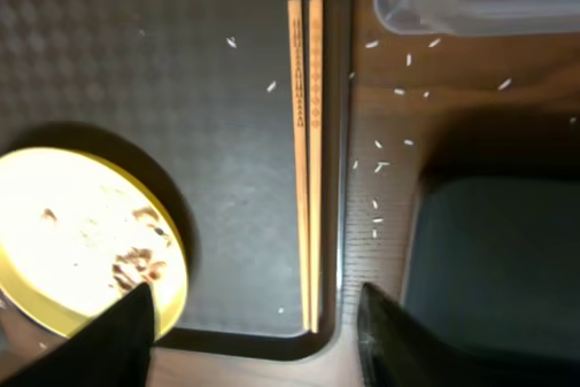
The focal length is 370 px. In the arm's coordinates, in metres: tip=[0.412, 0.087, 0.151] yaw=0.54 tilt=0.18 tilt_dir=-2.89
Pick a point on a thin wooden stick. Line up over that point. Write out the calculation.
Thin wooden stick: pixel (317, 1)
Spot straight below the gripper: (295, 143)
Offset right in the image ≈ 0.009 m
Offset up in the image ≈ 0.083 m
Image right, in the arm's axes = (cos(yaw), sin(yaw)) = (cos(0.54), sin(0.54)) = (0.858, 0.514)
Image up, in the arm's axes = (-sin(yaw), cos(yaw)) = (-0.514, 0.858)
Move = offset right × image right + offset up × image up = 0.009 × (0.858, 0.514) + 0.083 × (-0.514, 0.858) = (-0.035, 0.076) m
Target = tip + move = (0.412, 0.087) + (-0.035, 0.076) = (0.377, 0.163) m
Distance to move = √((-0.035)² + 0.076²) = 0.084 m
Lined up already (within 0.02 m)? 0.084 ≥ 0.02, so no
